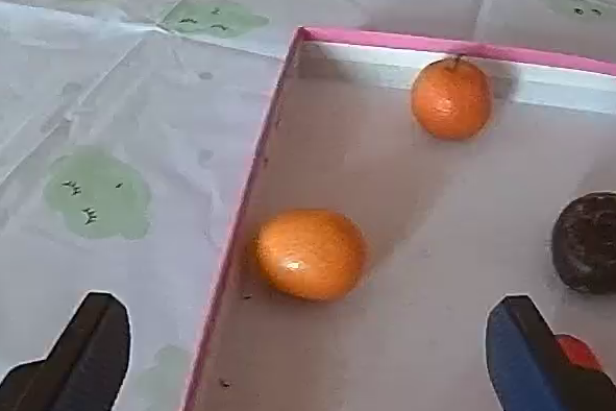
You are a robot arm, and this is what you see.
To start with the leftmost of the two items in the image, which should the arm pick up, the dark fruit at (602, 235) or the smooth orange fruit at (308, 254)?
the smooth orange fruit

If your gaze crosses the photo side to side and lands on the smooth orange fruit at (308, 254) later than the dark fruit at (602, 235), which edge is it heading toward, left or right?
left

